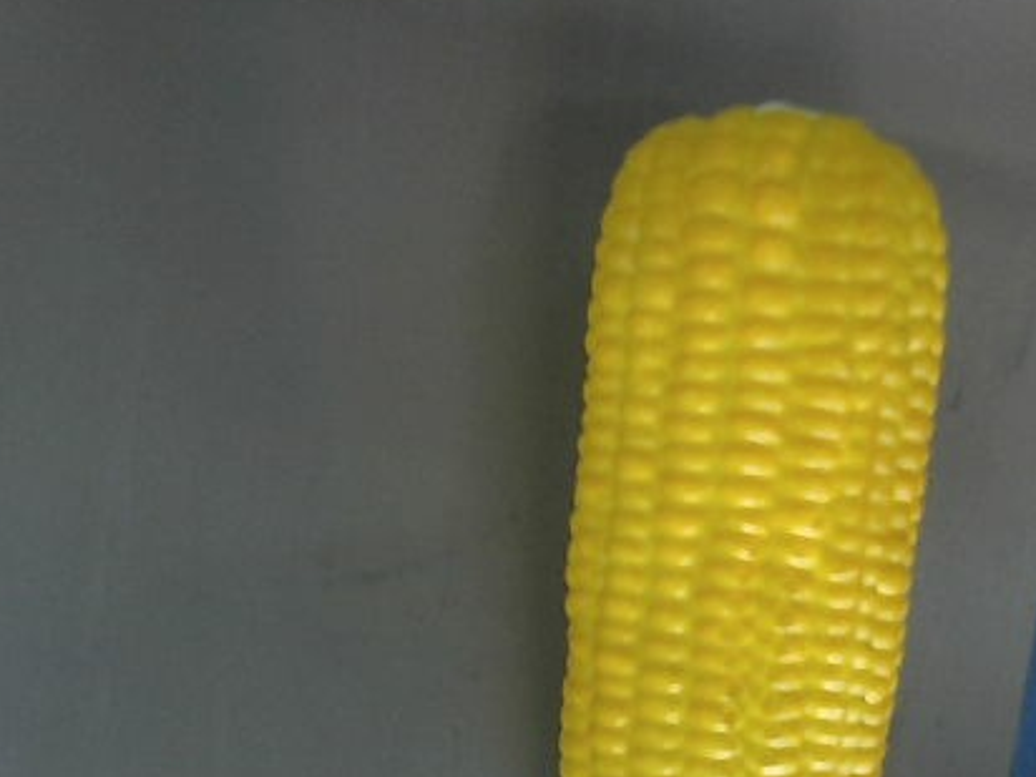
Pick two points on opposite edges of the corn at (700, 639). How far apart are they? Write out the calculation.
Actual span ≈ 4.6 cm
Edges: (570, 628), (898, 656)
Span in pixels = √((898 - 570)² + (656 - 628)²) = 329 px
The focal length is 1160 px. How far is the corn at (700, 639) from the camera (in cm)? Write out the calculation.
Depth = focal length × actual span / span in pixels = 1160 × 4.6 / 329 = 16.2 cm
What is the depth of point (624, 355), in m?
0.159
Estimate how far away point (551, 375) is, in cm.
19.1
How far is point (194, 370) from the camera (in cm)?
18.6
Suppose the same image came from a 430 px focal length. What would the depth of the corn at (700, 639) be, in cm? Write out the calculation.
Depth = focal length × actual span / span in pixels = 430 × 4.6 / 329 = 6.0 cm
